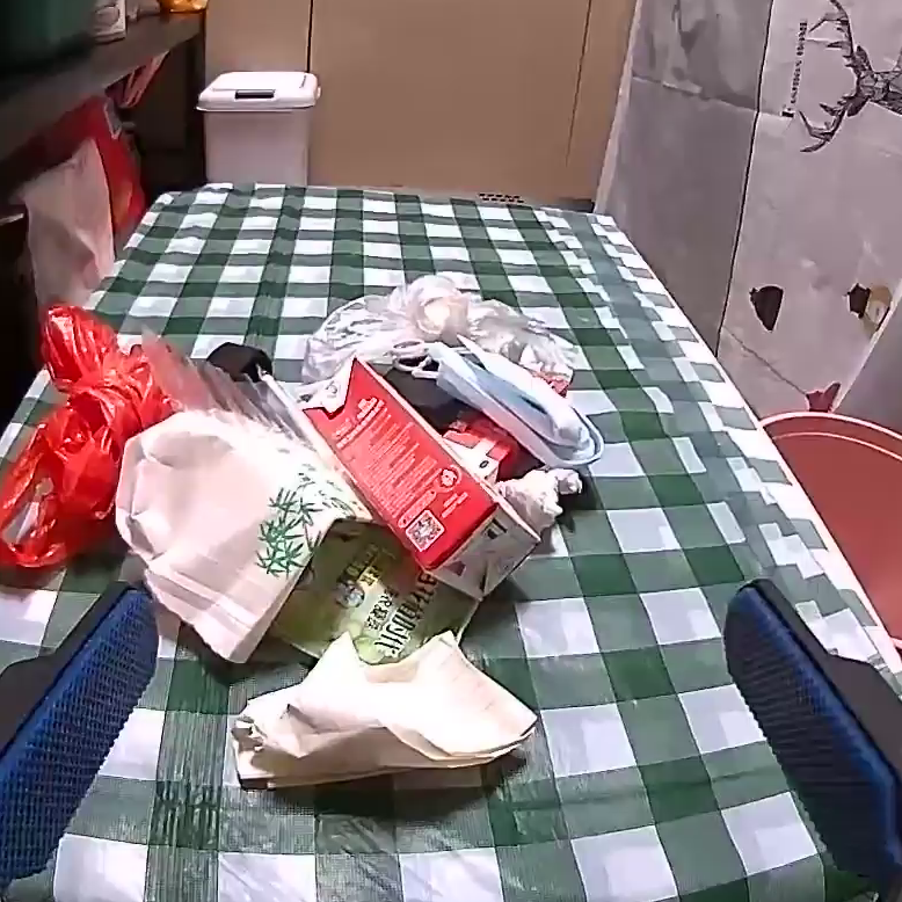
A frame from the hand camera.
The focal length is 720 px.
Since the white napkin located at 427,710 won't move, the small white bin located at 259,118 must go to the right in the image to meet it.
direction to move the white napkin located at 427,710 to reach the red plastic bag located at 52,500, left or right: left
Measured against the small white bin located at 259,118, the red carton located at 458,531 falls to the right in the image.
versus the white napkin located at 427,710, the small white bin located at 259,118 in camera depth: farther
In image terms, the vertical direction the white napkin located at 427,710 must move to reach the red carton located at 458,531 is up.
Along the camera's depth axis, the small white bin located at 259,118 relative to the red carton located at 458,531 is farther.
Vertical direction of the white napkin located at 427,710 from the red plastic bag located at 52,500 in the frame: down
